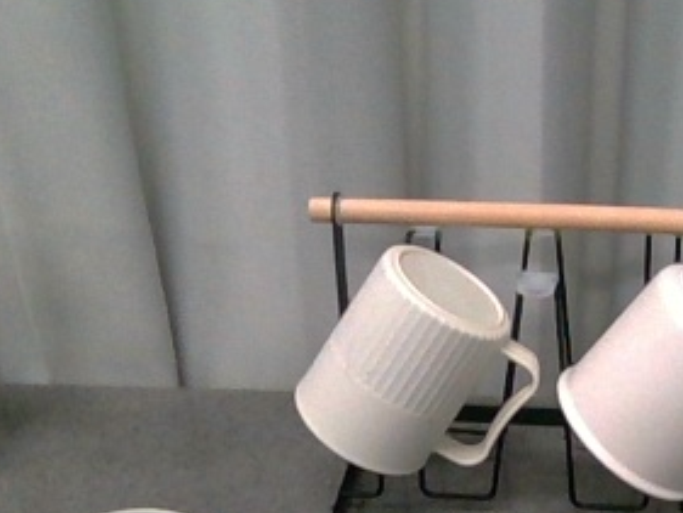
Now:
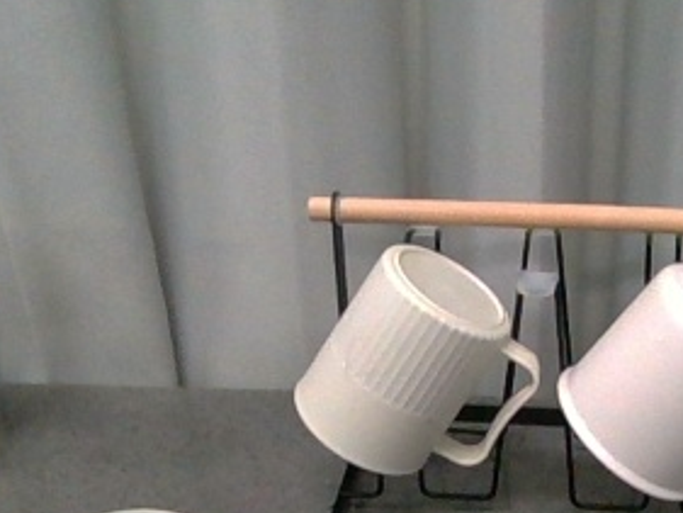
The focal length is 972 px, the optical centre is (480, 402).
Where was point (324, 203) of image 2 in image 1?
[324, 203]
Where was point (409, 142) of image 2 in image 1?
[409, 142]
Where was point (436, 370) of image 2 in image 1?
[436, 370]
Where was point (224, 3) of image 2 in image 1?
[225, 4]
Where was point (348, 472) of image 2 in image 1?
[349, 472]
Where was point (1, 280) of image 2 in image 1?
[2, 281]
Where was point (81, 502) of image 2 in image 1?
[82, 501]
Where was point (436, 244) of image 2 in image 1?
[436, 244]
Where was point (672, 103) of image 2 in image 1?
[671, 103]
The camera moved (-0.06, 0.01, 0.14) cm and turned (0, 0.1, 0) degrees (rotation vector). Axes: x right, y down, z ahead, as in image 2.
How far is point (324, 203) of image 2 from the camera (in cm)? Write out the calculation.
Match in image 1: (324, 203)
Lens distortion: small
Corrected for the turn = (324, 203) rotated by (0, -0.1, 0) degrees = (322, 203)
Parallax in x = 322 - 324 = -2 px, too small to triangulate
Depth by eye: about 51.8 cm
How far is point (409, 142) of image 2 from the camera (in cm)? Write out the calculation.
Match in image 1: (409, 142)
Lens distortion: small
Corrected for the turn = (409, 142) rotated by (0, -0.1, 0) degrees = (407, 142)
Parallax in x = 407 - 409 = -2 px, too small to triangulate
Depth by eye: about 63.4 cm
